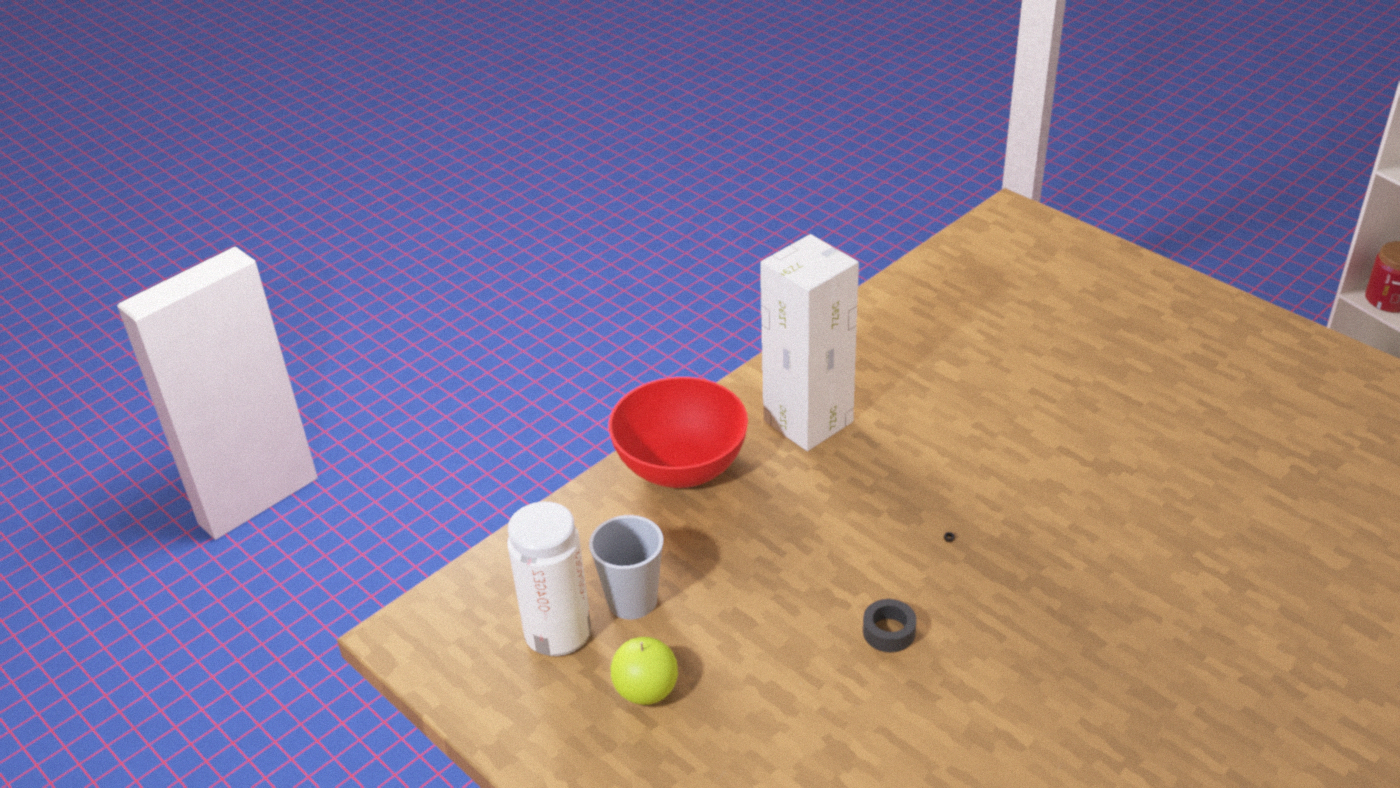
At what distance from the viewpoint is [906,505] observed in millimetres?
1492

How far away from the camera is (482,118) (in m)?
4.018

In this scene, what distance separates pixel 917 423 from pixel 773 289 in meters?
0.242

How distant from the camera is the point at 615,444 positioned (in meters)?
1.493

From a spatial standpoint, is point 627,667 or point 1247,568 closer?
point 627,667

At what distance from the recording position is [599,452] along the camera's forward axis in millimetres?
2962

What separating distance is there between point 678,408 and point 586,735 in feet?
1.359

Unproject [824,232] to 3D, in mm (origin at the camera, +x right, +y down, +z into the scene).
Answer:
(299, -388, 3528)

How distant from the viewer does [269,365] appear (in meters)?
2.719

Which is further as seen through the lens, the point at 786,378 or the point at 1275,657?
the point at 786,378

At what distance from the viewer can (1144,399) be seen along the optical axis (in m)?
1.602

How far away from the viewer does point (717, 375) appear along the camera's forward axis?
313.3 cm

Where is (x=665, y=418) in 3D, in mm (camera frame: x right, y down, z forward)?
(-37, 26, 1581)

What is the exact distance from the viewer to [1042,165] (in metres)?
3.021

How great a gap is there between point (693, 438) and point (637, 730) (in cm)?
37.9

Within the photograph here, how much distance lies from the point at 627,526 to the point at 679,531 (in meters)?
0.104

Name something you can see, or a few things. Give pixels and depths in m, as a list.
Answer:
- jar (549, 578): 1.287 m
- cup (628, 549): 1.402 m

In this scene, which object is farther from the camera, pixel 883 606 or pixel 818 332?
pixel 818 332
